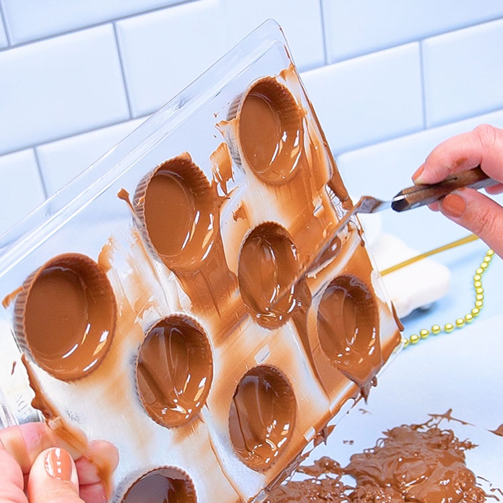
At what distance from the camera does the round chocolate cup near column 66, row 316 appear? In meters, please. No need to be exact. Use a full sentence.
Relative to the camera, the round chocolate cup near column 66, row 316 sits at a depth of 0.41 m.
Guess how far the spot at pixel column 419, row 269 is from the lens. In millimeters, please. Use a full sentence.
The camera sees the spot at pixel column 419, row 269 at a depth of 611 mm.
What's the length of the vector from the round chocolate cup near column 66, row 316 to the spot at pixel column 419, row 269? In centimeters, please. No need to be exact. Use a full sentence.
The 3D distance between the round chocolate cup near column 66, row 316 and the spot at pixel column 419, row 269 comes to 25 cm.
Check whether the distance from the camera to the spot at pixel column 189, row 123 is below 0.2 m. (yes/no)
no
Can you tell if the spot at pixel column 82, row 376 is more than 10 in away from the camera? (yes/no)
yes
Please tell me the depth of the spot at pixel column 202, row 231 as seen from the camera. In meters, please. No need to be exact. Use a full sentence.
The depth of the spot at pixel column 202, row 231 is 0.44 m.
